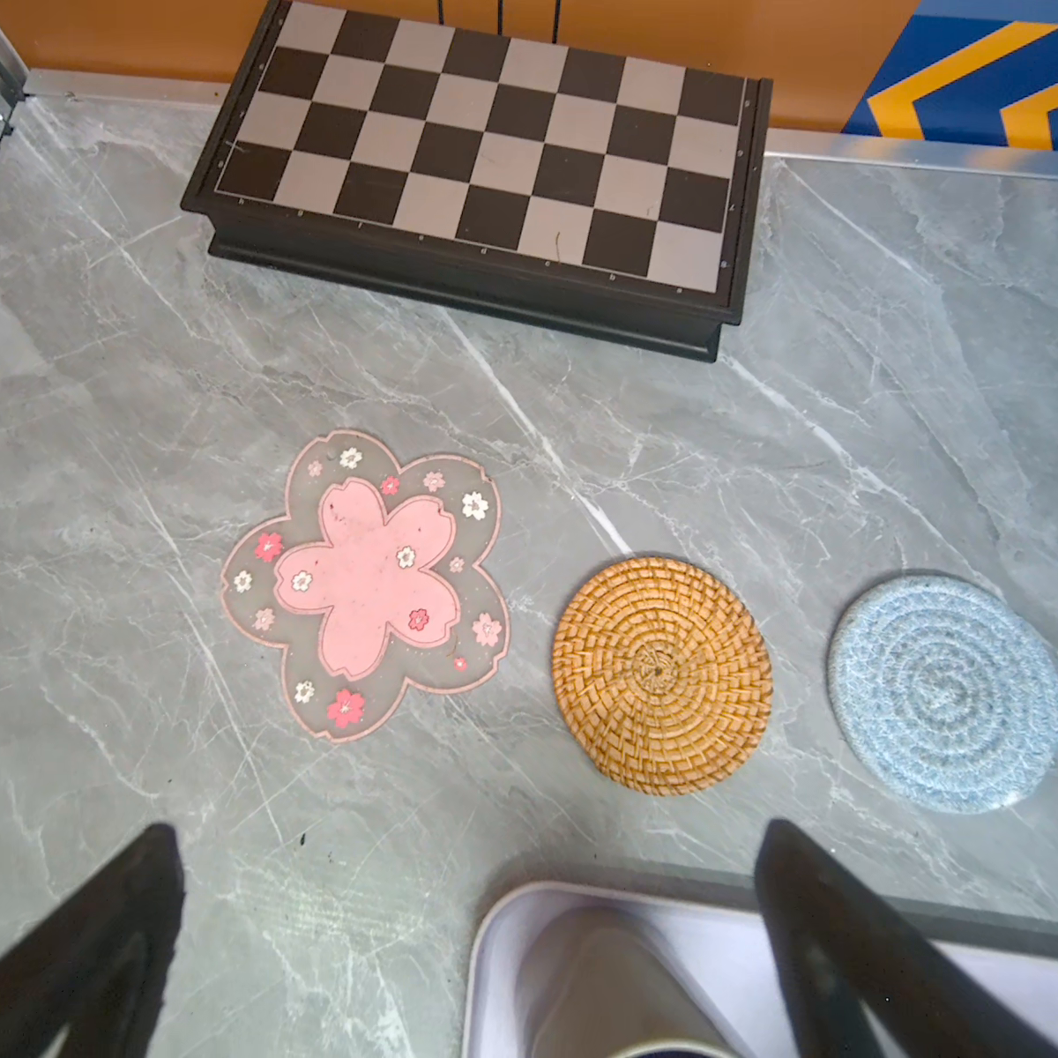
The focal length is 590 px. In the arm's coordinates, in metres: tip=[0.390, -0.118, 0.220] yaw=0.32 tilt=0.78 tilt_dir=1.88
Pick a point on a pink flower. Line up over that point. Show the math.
Pink flower: at (346, 707)
Spot straight below the gripper: (474, 769)
Error right in the image ≈ -0.064 m
Error up in the image ≈ 0.027 m
Image right, in the arm's axes = (cos(yaw), sin(yaw)) = (cos(0.32), sin(0.32)) = (0.949, 0.315)
Image up, in the arm's axes = (-sin(yaw), cos(yaw)) = (-0.315, 0.949)
Move = error right × image right + error up × image up = -0.064 × (0.949, 0.315) + 0.027 × (-0.315, 0.949) = (-0.069, 0.005) m
Target = tip + move = (0.390, -0.118) + (-0.069, 0.005) = (0.321, -0.113) m
Distance to move = √((-0.069)² + 0.005²) = 0.069 m
Lined up before moving (within 0.02 m)? 0.069 ≥ 0.02, so no
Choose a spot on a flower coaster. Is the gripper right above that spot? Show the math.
Flower coaster: at (353, 582)
Spot straight below the gripper: (474, 769)
Error right in the image ≈ -0.064 m
Error up in the image ≈ 0.087 m
Image right, in the arm's axes = (cos(yaw), sin(yaw)) = (cos(0.32), sin(0.32)) = (0.949, 0.315)
Image up, in the arm's axes = (-sin(yaw), cos(yaw)) = (-0.315, 0.949)
Move = error right × image right + error up × image up = -0.064 × (0.949, 0.315) + 0.087 × (-0.315, 0.949) = (-0.088, 0.062) m
Target = tip + move = (0.390, -0.118) + (-0.088, 0.062) = (0.302, -0.056) m
Distance to move = √((-0.088)² + 0.062²) = 0.108 m
Lined up (within 0.02 m)? 0.108 ≥ 0.02, so no
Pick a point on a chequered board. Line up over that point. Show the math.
Chequered board: at (553, 152)
Spot straight below the gripper: (474, 769)
Error right in the image ≈ 0.048 m
Error up in the image ≈ 0.312 m
Image right, in the arm's axes = (cos(yaw), sin(yaw)) = (cos(0.32), sin(0.32)) = (0.949, 0.315)
Image up, in the arm's axes = (-sin(yaw), cos(yaw)) = (-0.315, 0.949)
Move = error right × image right + error up × image up = 0.048 × (0.949, 0.315) + 0.312 × (-0.315, 0.949) = (-0.053, 0.311) m
Target = tip + move = (0.390, -0.118) + (-0.053, 0.311) = (0.337, 0.193) m
Distance to move = √((-0.053)² + 0.311²) = 0.315 m
Lined up before moving (within 0.02 m)? 0.315 ≥ 0.02, so no
